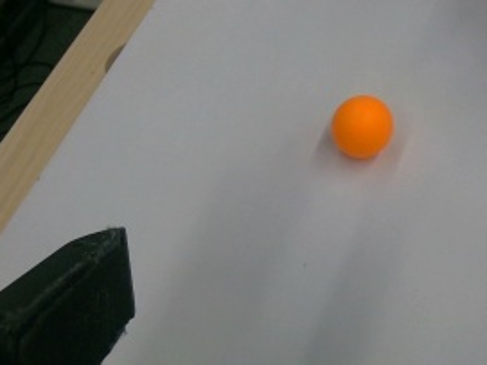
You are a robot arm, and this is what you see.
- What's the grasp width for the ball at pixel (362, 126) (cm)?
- 4.1cm
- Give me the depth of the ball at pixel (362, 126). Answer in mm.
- 244mm
